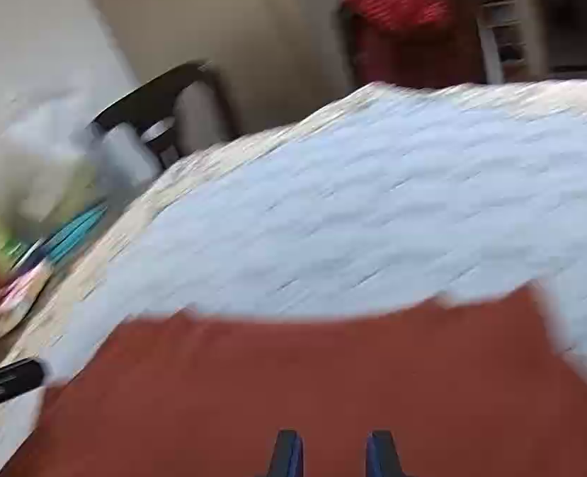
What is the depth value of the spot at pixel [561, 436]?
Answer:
about 0.130 m
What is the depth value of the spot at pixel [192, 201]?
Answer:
about 0.552 m
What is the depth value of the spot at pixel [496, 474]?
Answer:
about 0.130 m
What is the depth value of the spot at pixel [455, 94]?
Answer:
about 0.491 m
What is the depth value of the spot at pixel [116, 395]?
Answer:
about 0.265 m
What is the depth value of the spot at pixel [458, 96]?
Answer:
about 0.484 m
